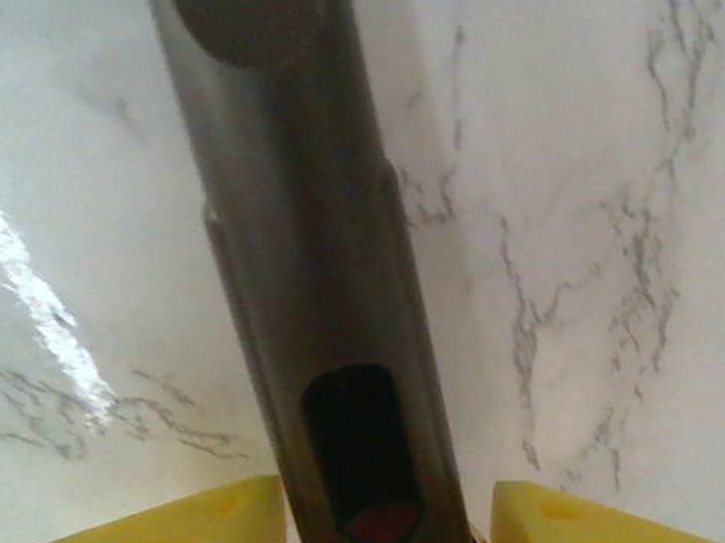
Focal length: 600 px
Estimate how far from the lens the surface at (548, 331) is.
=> 97 millimeters
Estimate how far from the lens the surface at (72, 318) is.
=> 86 millimeters
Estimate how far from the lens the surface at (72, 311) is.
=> 86 millimeters
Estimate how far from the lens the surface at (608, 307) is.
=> 97 millimeters
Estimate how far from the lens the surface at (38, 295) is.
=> 84 millimeters
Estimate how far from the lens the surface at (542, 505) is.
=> 79 millimeters
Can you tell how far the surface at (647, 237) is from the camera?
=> 94 millimeters
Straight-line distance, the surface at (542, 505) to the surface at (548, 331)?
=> 29 millimeters
